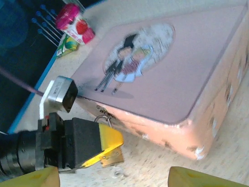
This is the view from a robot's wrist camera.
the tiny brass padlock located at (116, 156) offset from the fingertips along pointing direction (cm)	11.0
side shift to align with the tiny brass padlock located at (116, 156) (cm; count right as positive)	0.5
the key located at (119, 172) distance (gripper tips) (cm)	21.1
